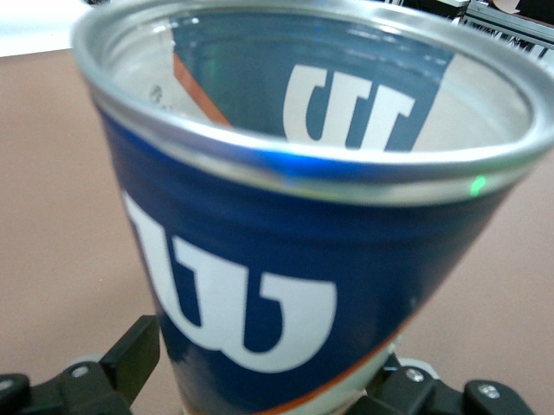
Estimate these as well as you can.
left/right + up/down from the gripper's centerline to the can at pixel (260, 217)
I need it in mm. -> right: 6mm, up: 69mm
